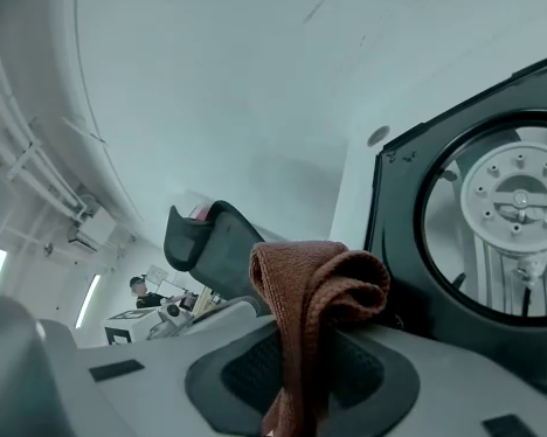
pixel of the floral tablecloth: can't see any floral tablecloth
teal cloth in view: no
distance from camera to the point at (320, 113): 49 centimeters
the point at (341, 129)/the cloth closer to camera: the cloth
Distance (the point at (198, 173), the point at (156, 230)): 241 centimeters
